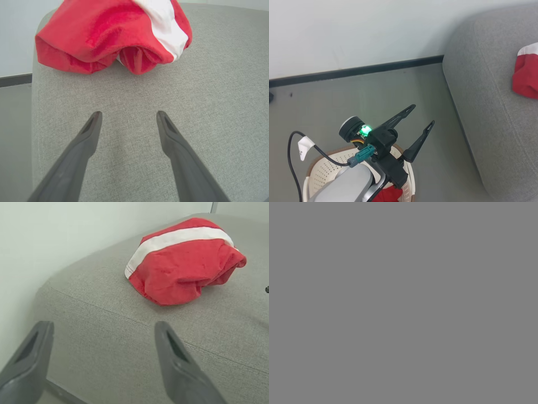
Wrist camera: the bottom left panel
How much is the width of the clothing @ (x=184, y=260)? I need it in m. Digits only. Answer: 0.177
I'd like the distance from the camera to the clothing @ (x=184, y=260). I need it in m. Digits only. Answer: 0.397
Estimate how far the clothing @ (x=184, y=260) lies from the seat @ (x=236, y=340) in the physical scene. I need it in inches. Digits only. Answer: 5.6
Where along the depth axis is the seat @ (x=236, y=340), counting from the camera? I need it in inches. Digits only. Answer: 14.5
